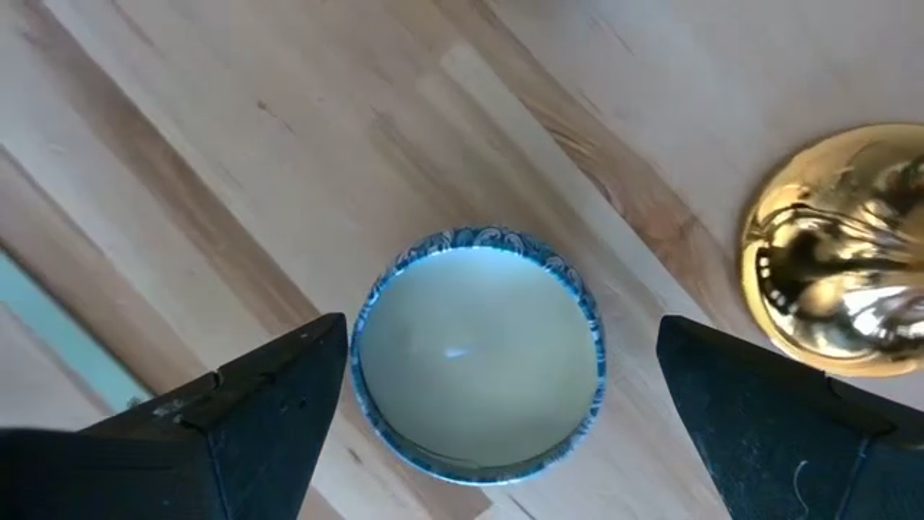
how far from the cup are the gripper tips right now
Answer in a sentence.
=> It measures 0.3 in.
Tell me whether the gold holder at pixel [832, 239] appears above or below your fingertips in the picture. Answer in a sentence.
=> In the picture, the gold holder at pixel [832, 239] is above the fingertips.
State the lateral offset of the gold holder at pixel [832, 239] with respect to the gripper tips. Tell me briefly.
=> Close to 3.2 in to the right.
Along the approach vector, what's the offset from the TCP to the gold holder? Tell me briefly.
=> 0.6 in in the pointing direction.
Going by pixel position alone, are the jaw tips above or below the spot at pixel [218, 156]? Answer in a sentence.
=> The jaw tips appear below the spot at pixel [218, 156] in the image.
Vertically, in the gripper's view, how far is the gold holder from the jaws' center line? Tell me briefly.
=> Target offset 0.9 in up.
